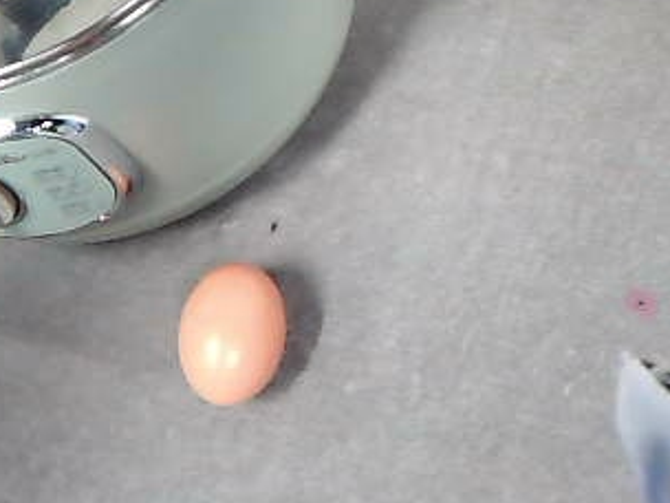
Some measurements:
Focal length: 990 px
> Tell me which of the spot at pixel (53, 142) and the spot at pixel (408, 9) sits nearer to the lens. Reply in plain English.
the spot at pixel (53, 142)
> Tell me which of the spot at pixel (552, 340) and the spot at pixel (153, 12) sits nearer to the lens. Reply in plain English.
the spot at pixel (153, 12)
> Tell me how far into the scene the spot at pixel (51, 369) sits, measured from the camera. Reply in plain English.
That's 0.441 m.
> Find the depth of the spot at pixel (128, 230). Reply in plain English.
I'd say 0.429 m.
> Estimate, in the real 3D scene, the distance from the spot at pixel (153, 12) to the spot at pixel (128, 230). Reply in plain English.
Looks like 0.120 m.
